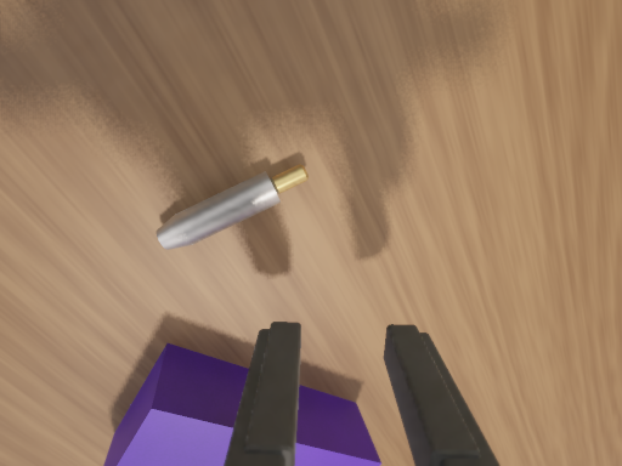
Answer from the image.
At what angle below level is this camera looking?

65°

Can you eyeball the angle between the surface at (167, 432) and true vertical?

90°

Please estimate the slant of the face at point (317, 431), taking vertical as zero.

0°

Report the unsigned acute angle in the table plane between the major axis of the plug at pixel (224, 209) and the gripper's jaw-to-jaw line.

24°

